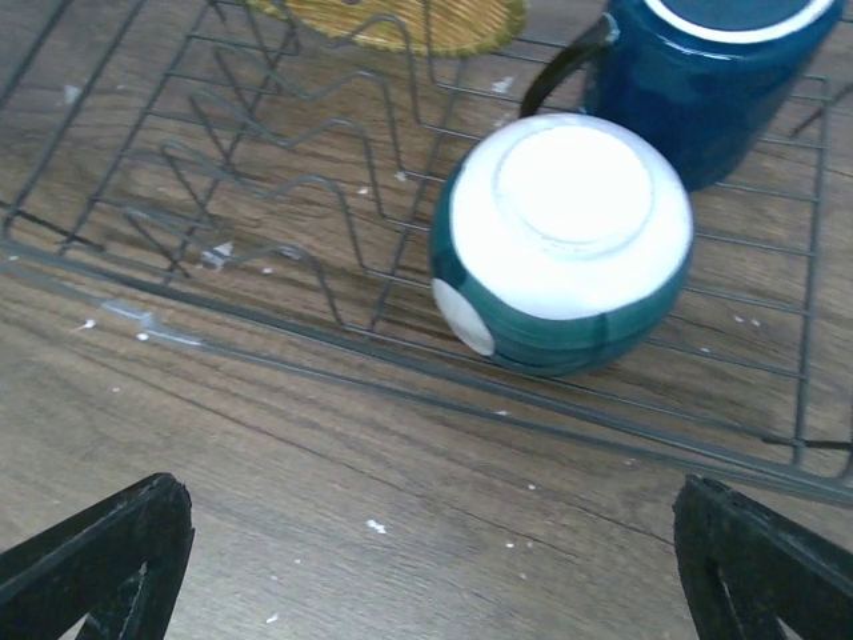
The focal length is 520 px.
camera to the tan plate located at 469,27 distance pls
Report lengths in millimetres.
Roughly 262 millimetres.
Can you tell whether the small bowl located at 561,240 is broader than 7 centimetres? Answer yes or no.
Yes.
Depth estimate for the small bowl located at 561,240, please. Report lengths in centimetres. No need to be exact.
Roughly 19 centimetres.
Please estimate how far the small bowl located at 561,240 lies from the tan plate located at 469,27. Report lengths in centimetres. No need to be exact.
Roughly 15 centimetres.
